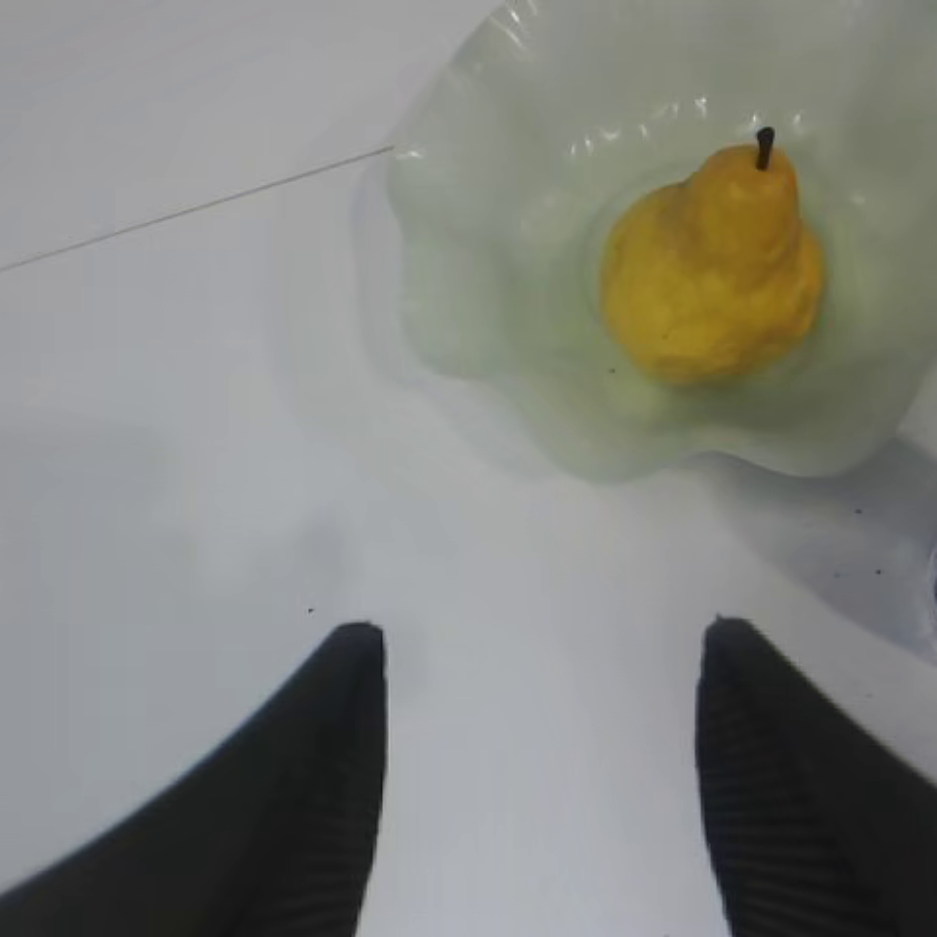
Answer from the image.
width of the yellow pear? In centimetres, please. Number only.
7.1
How far from the camera would you say the pale green wavy plate is? In centimetres, please. Number only.
36.4
